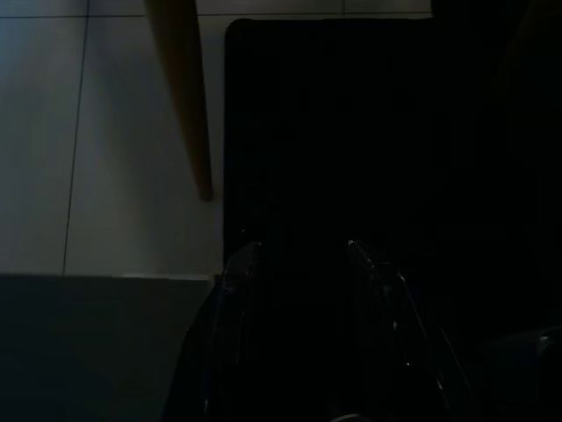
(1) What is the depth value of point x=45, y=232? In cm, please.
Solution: 74.0 centimeters
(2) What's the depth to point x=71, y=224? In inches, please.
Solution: 29.3 inches
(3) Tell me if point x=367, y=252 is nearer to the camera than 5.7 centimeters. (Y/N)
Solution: N
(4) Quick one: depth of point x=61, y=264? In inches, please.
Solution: 28.7 inches
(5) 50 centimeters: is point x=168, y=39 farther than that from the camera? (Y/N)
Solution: N
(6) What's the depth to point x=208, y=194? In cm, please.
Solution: 73.3 centimeters
